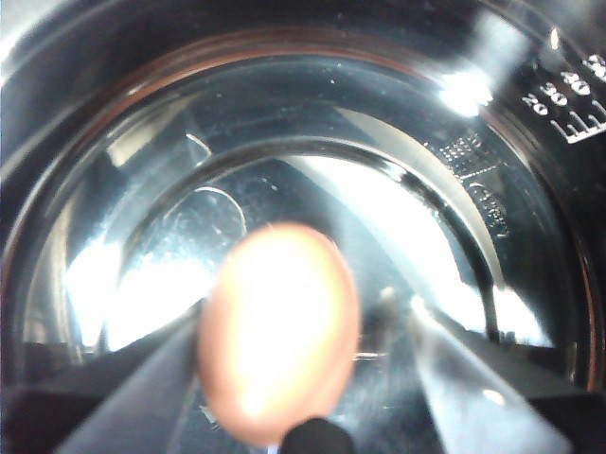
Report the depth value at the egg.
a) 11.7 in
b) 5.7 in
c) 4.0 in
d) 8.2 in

c)

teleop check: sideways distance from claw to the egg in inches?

left 0.3 in

